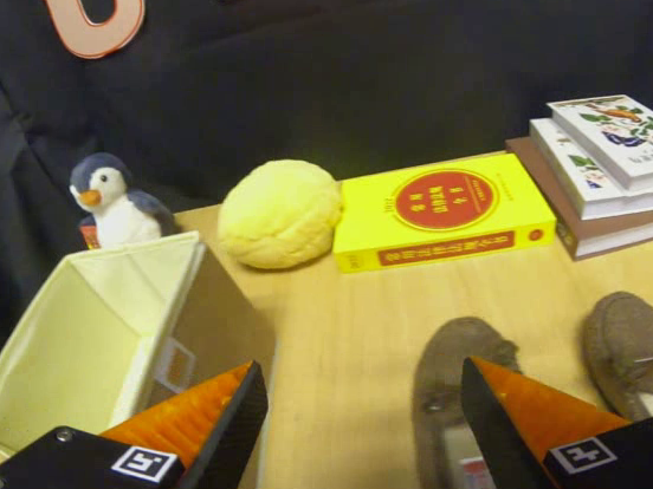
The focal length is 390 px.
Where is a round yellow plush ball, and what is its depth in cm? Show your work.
Position in the image: (279, 210)
Endpoints: (219, 214), (340, 214)
Size in the image = 340 - 219 = 121 px
True size: about 14.9 cm
Depth = focal length * true size / size in the image = 390 * 14.9 / 121 = 48.0 cm
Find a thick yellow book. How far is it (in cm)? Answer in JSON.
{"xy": [463, 208], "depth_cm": 47.2}
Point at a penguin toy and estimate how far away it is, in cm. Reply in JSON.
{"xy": [131, 216], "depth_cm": 53.8}
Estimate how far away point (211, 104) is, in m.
0.664
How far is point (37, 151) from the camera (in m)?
0.727
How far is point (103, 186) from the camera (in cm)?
49.6
